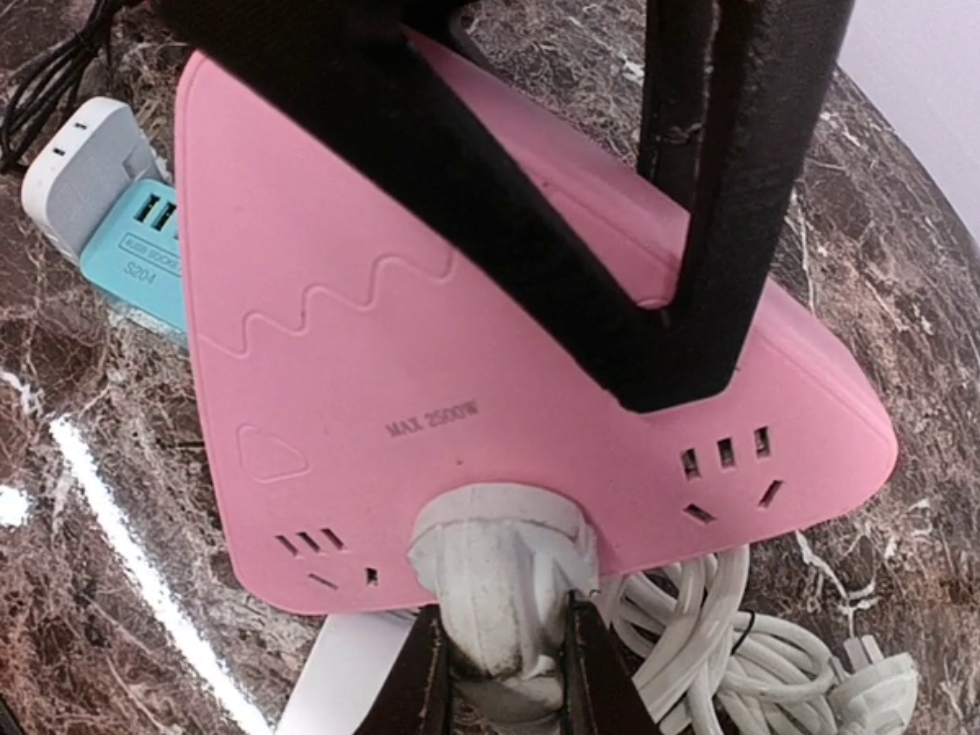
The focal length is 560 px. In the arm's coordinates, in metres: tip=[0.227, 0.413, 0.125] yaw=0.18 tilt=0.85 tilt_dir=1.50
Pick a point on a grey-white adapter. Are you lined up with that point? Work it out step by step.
Grey-white adapter: pixel (100, 151)
Going straight down, the gripper lands at: (509, 628)
Gap right in the picture: about -0.139 m
Gap up in the picture: about 0.140 m
Picture right, in the arm's axes = (cos(yaw), sin(yaw)) = (cos(0.18), sin(0.18)) = (0.984, 0.179)
Picture up, in the arm's axes = (-sin(yaw), cos(yaw)) = (-0.179, 0.984)
Move = gap right * picture right + gap up * picture up = -0.139 * (0.984, 0.179) + 0.140 * (-0.179, 0.984) = (-0.162, 0.113) m
Target = tip + move = (0.227, 0.413) + (-0.162, 0.113) = (0.065, 0.526) m
Length of the move = sqrt((-0.162)^2 + 0.113^2) = 0.198 m
Lined up (within 0.02 m)? 0.198 >= 0.02, so no
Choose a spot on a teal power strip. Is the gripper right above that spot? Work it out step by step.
Teal power strip: pixel (133, 260)
Going straight down, the gripper lands at: (509, 628)
Gap right in the picture: about -0.122 m
Gap up in the picture: about 0.108 m
Picture right, in the arm's axes = (cos(yaw), sin(yaw)) = (cos(0.18), sin(0.18)) = (0.984, 0.179)
Picture up, in the arm's axes = (-sin(yaw), cos(yaw)) = (-0.179, 0.984)
Move = gap right * picture right + gap up * picture up = -0.122 * (0.984, 0.179) + 0.108 * (-0.179, 0.984) = (-0.139, 0.084) m
Target = tip + move = (0.227, 0.413) + (-0.139, 0.084) = (0.088, 0.497) m
Length of the move = sqrt((-0.139)^2 + 0.084^2) = 0.162 m
Lined up (within 0.02 m)? 0.162 >= 0.02, so no
